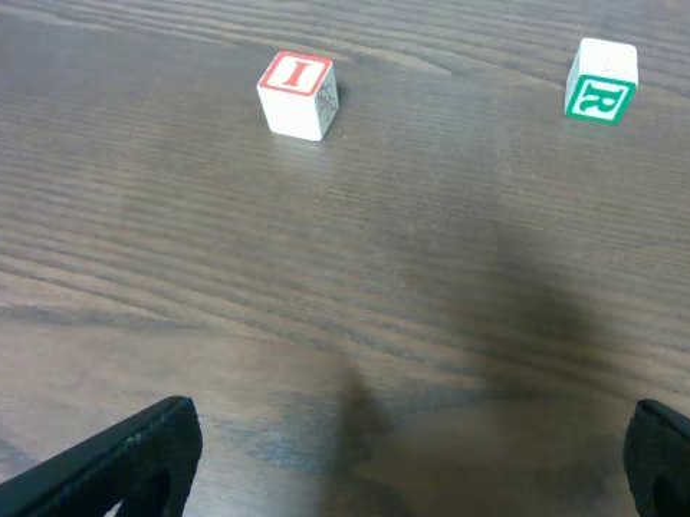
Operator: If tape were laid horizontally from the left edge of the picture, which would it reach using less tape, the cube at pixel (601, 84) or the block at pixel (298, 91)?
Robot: the block
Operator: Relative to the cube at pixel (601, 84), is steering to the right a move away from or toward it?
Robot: toward
